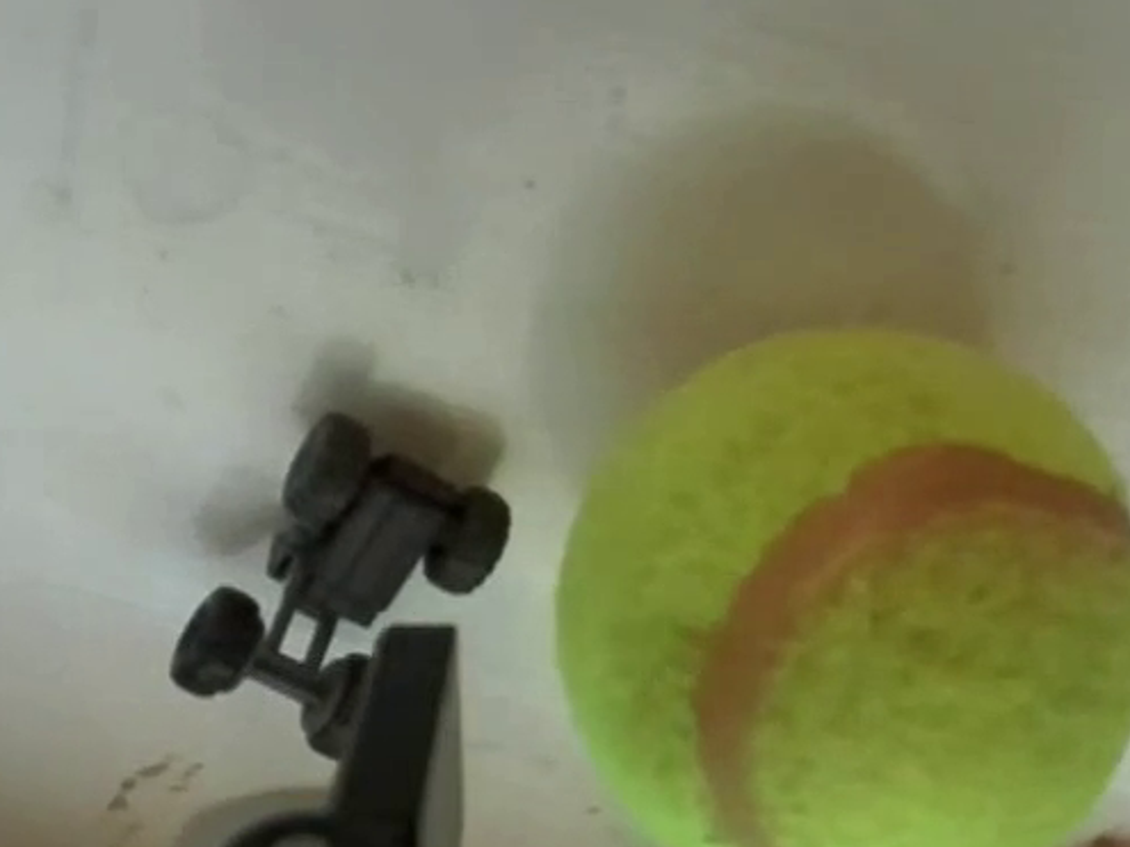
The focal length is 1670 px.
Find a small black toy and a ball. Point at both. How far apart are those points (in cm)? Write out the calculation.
Small black toy: pixel (382, 523), depth ≈ 19.2 cm
Ball: pixel (850, 565), depth ≈ 15.2 cm
Difference in the image plane ≈ 4.8 cm
Depth difference = 19.2 - 15.2 = 4.0 cm
Straight-line distance = √(difference in the image plane² + depth difference²) = √(4.8² + 4.0²) = 6.2 cm
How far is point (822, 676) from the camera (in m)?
0.153
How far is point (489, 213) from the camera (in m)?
0.186
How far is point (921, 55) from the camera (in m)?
0.180
